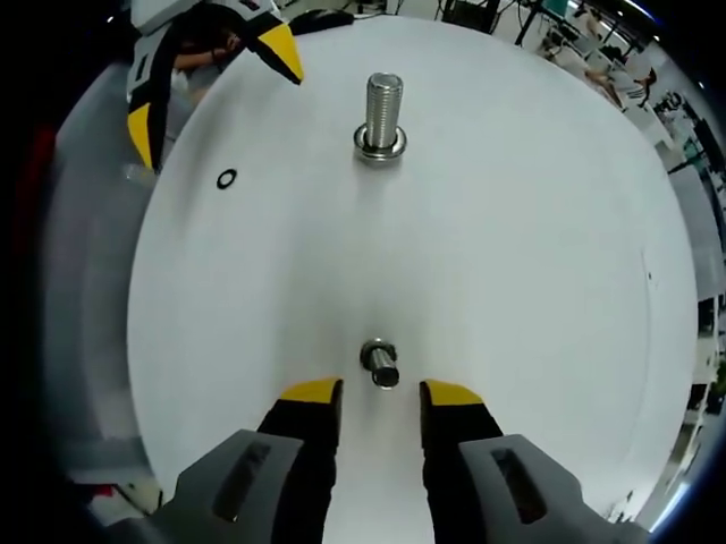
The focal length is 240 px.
From the lens, the spot at pixel column 363, row 371 is about 13.0 cm away.
In this image, the depth of the spot at pixel column 566, row 234 is roughly 15.1 cm.
Seen from the camera, the spot at pixel column 540, row 364 lies at a depth of 13.1 cm.
In this image, the depth of the spot at pixel column 346, row 389 is roughly 12.7 cm.
The depth of the spot at pixel column 293, row 207 is 14.8 cm.
The camera depth at the spot at pixel column 328, row 126 is 16.3 cm.
The spot at pixel column 262, row 113 has a depth from the camera of 16.8 cm.
The Euclidean distance from the spot at pixel column 346, row 389 to the spot at pixel column 262, row 113 measures 23.6 cm.
